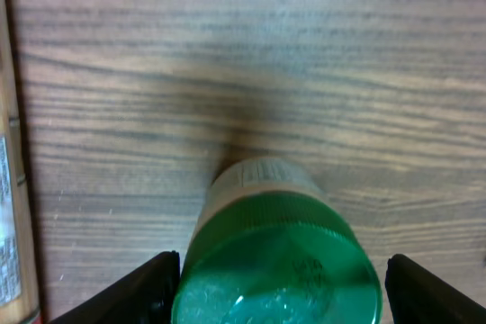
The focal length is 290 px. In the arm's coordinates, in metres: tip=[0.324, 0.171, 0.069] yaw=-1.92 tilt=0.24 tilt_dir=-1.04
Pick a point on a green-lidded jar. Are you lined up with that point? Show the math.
Green-lidded jar: at (279, 269)
Spot straight below the gripper: (284, 267)
Error right in the picture ≈ -0.004 m
Error up in the picture ≈ 0.011 m
Picture right, in the arm's axes = (cos(yaw), sin(yaw)) = (cos(-1.92), sin(-1.92)) = (-0.342, -0.940)
Picture up, in the arm's axes = (-sin(yaw), cos(yaw)) = (0.940, -0.342)
Move = error right × picture right + error up × picture up = -0.004 × (-0.342, -0.940) + 0.011 × (0.940, -0.342) = (0.012, 0.000) m
New position = tip + move = (0.324, 0.171) + (0.012, 0.000) = (0.336, 0.171) m
Length of the move = √(0.012² + 0.000²) = 0.012 m
Lined up (within 0.02 m)? 0.012 < 0.02, so yes
